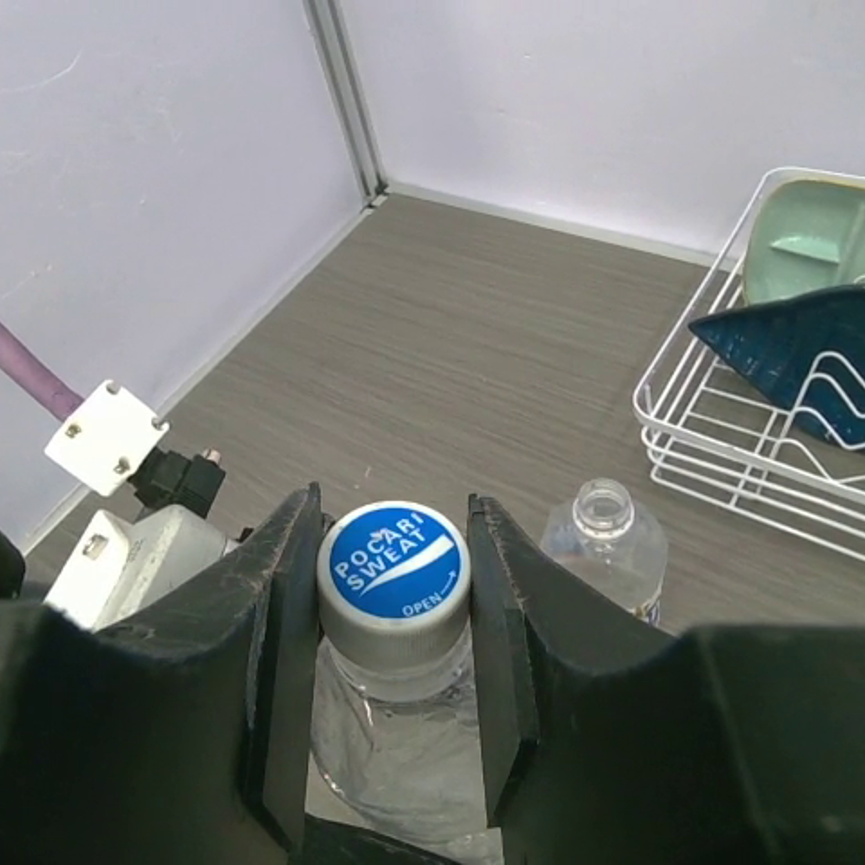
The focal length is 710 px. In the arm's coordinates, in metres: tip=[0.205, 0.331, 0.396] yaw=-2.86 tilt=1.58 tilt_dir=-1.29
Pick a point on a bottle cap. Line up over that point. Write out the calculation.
Bottle cap: at (393, 564)
Spot straight below the gripper: (549, 849)
Error right in the image ~ 0.003 m
Error up in the image ~ -0.019 m (measured parallel to the ground, though from here the point appears above the landing spot)
Image right, in the arm's axes = (cos(yaw), sin(yaw)) = (cos(-2.86), sin(-2.86)) = (-0.961, -0.278)
Image up, in the arm's axes = (-sin(yaw), cos(yaw)) = (0.278, -0.961)
Move = error right * image right + error up * image up = 0.003 * (-0.961, -0.278) + (-0.019) * (0.278, -0.961) = (-0.008, 0.017) m
New position = tip + move = (0.205, 0.331) + (-0.008, 0.017) = (0.197, 0.348) m
Distance to move = sqrt((-0.008)**2 + 0.017**2) = 0.019 m
Lined up before the move (within 0.02 m)? 0.019 < 0.02, so yes
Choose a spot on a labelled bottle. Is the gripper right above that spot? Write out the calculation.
Labelled bottle: at (606, 543)
Spot straight below the gripper: (549, 849)
Error right in the image ~ 0.057 m
Error up in the image ~ 0.106 m
Image right, in the arm's axes = (cos(yaw), sin(yaw)) = (cos(-2.86), sin(-2.86)) = (-0.961, -0.278)
Image up, in the arm's axes = (-sin(yaw), cos(yaw)) = (0.278, -0.961)
Move = error right * image right + error up * image up = 0.057 * (-0.961, -0.278) + 0.106 * (0.278, -0.961) = (-0.025, -0.118) m
New position = tip + move = (0.205, 0.331) + (-0.025, -0.118) = (0.180, 0.213) m
Distance to move = sqrt((-0.025)**2 + (-0.118)**2) = 0.121 m
Lined up (within 0.02 m)? 0.121 >= 0.02, so no
